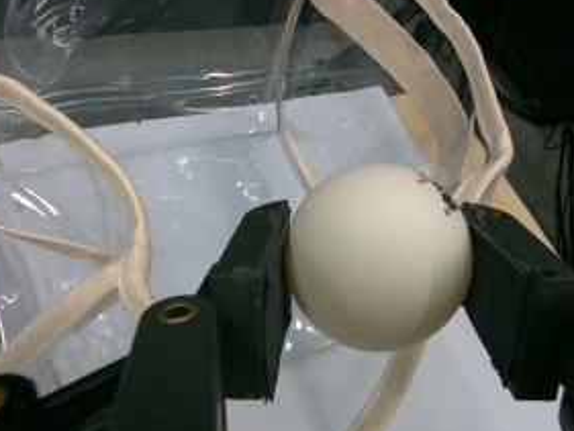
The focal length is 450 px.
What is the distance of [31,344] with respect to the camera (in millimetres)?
170

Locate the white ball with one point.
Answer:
(376, 256)

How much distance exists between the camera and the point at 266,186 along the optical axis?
0.383 metres

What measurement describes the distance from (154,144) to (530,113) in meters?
1.394

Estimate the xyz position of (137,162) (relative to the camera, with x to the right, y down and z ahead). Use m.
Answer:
(-0.120, -0.043, 0.378)

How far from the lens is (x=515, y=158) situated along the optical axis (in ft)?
4.289

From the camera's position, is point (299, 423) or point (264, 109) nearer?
point (299, 423)

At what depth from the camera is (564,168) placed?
131.3 cm

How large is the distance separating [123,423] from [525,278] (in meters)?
0.058

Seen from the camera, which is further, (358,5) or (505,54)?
(505,54)

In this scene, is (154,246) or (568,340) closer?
(568,340)

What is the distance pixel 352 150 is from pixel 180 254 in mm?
183

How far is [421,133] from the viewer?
0.444 m

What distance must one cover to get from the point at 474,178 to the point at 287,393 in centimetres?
21.0

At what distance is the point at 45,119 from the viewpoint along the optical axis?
0.528 ft

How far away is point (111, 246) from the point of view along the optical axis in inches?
13.29

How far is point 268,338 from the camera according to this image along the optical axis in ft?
0.244

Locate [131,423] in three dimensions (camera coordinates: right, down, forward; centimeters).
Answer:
(-1.6, 2.2, 5.0)
